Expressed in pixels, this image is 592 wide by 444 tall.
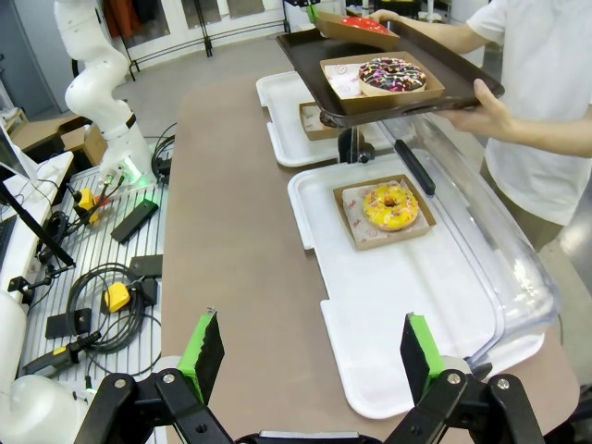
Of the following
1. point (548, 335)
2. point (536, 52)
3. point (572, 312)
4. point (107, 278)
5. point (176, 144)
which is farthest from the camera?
point (572, 312)

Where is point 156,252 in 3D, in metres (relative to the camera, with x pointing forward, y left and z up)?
(0.788, 0.349, -0.057)

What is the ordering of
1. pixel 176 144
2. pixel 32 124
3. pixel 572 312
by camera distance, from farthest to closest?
1. pixel 32 124
2. pixel 572 312
3. pixel 176 144

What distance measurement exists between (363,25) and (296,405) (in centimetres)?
62.6

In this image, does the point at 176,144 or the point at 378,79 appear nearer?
the point at 378,79

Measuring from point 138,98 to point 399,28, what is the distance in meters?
3.127

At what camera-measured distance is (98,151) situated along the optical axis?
7.716 feet

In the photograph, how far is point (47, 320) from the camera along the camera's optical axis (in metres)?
0.670

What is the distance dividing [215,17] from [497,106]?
3.993m

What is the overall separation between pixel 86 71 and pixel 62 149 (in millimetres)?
1802

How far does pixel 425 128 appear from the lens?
0.446m

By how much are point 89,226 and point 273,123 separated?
63.7 cm

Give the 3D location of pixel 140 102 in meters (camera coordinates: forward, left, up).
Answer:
(2.903, 1.544, 1.259)

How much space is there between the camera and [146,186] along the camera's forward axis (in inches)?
37.63

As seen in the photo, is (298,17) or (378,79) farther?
(298,17)

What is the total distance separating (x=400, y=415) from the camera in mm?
373

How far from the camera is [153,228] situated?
84.7 cm

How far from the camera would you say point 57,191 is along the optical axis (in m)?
0.937

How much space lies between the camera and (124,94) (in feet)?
10.292

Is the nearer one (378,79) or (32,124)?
(378,79)

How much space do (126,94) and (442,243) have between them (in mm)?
3661

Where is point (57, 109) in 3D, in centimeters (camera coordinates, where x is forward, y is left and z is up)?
(325.8, 299.0, 150.6)

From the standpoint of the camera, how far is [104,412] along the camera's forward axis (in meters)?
0.075
